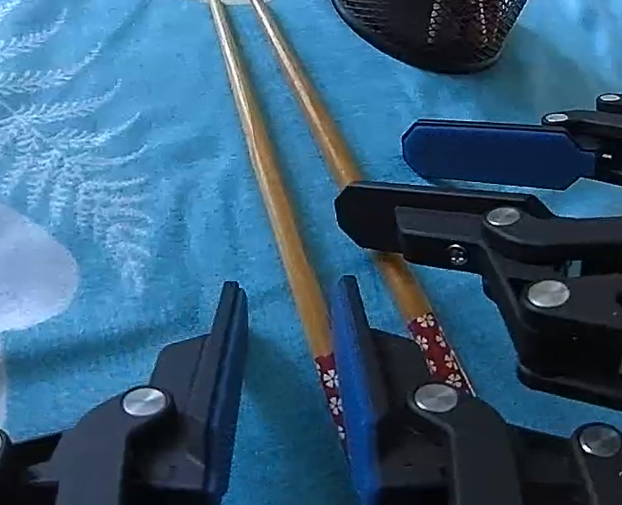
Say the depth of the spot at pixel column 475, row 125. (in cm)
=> about 15.4 cm
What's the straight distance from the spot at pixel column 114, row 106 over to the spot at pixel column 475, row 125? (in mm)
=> about 111 mm
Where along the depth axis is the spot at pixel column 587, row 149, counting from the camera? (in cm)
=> about 13.7 cm
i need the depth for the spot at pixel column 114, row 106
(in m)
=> about 0.157 m
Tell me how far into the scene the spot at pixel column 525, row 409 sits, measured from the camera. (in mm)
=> about 140 mm
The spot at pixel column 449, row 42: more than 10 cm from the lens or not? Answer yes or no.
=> yes
